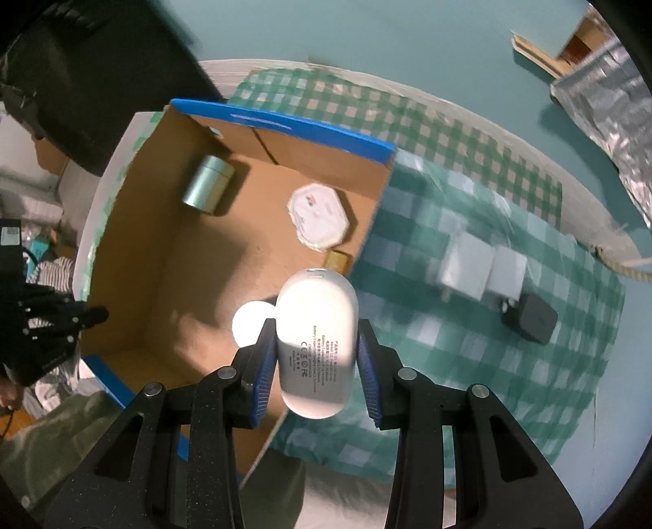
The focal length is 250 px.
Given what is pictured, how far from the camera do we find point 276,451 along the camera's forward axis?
0.817ft

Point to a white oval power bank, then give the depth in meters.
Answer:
[316, 338], 0.094 meters

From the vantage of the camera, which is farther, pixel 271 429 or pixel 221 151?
pixel 221 151

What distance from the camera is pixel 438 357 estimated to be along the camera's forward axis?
234 millimetres

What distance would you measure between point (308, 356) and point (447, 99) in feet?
2.489

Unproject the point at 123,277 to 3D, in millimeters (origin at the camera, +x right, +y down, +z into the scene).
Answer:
(-215, 16, 221)

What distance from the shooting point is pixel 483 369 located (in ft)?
0.734

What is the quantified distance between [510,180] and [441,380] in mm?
649

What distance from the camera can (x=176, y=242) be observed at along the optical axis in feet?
0.936

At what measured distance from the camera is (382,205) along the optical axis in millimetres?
257

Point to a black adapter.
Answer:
[534,320]

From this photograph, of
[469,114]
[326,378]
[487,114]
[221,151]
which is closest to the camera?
[326,378]

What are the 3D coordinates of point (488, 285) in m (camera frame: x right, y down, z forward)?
(0.176, 0.022, 0.211)

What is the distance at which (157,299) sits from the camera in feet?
0.926

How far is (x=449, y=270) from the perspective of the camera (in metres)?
0.216

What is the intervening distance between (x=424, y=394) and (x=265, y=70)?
37.01 inches

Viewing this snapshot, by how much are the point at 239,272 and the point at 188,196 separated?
0.339ft

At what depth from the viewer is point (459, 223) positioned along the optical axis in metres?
0.244

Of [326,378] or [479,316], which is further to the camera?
[479,316]

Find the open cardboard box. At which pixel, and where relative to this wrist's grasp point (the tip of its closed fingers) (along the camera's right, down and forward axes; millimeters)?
(285, 126), offset (-24, -142, 44)
